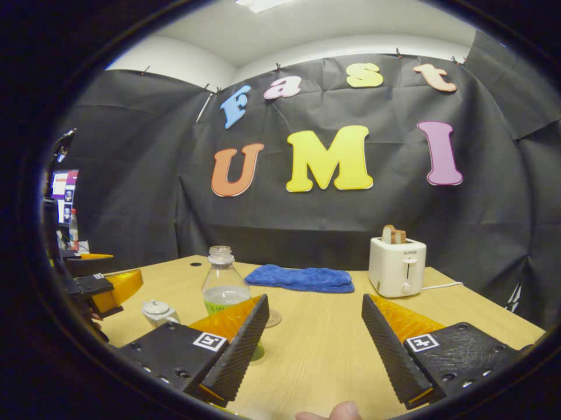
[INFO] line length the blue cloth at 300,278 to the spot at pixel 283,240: 233 mm
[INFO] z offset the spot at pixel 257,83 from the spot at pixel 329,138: 364 mm
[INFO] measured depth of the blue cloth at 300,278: 575 mm
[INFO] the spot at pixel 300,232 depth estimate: 735 mm
